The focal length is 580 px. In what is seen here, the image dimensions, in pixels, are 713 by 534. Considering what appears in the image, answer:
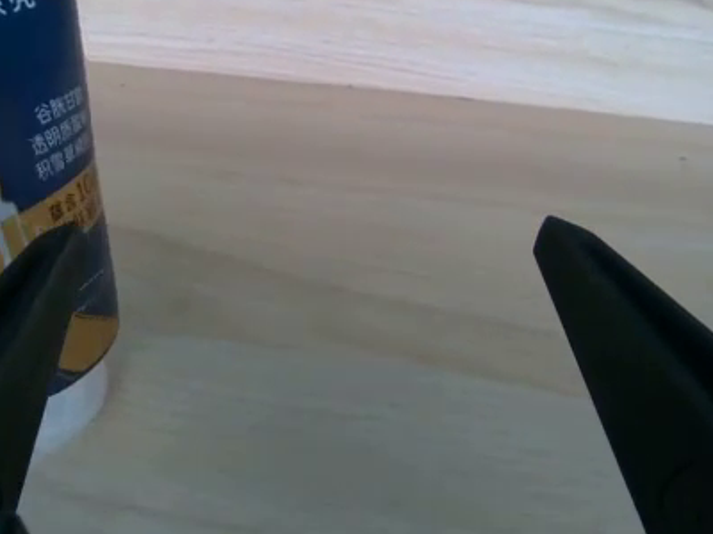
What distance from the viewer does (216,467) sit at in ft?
0.491

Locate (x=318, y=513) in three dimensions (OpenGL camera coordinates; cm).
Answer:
(-1.0, -6.1, -14.5)

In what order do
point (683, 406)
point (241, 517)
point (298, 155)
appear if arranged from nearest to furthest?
1. point (683, 406)
2. point (241, 517)
3. point (298, 155)

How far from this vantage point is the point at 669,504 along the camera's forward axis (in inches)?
3.48

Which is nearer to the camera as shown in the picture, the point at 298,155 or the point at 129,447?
the point at 129,447

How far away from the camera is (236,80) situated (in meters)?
0.362

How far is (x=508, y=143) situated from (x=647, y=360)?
0.856 ft

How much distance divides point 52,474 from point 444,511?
100mm

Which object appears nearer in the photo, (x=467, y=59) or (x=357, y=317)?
(x=357, y=317)

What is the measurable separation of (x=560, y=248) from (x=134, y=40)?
0.337m

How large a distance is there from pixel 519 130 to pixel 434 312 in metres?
0.179

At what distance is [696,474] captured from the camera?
0.083 metres

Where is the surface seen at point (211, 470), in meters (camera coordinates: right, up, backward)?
(-0.038, -0.054, -0.148)

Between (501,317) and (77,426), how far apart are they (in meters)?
0.147

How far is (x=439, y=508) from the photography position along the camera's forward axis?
152 mm

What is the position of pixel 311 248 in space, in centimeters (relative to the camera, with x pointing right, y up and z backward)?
(-1.9, 0.7, -23.3)

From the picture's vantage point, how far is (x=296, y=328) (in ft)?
0.645

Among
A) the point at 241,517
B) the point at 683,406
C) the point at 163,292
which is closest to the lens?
the point at 683,406

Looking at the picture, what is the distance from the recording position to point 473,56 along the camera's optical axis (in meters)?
0.366

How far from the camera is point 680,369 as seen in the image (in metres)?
0.090

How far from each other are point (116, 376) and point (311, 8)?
26.6cm

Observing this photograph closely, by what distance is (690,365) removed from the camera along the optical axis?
0.093 m

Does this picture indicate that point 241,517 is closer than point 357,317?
Yes
